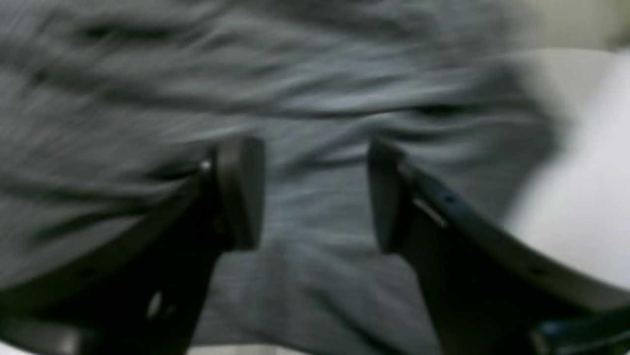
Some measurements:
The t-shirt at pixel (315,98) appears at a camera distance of 215mm.
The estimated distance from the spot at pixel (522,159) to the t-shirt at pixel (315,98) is 182mm.
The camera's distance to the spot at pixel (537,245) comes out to 212mm.
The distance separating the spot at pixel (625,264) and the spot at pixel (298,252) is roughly 272mm.
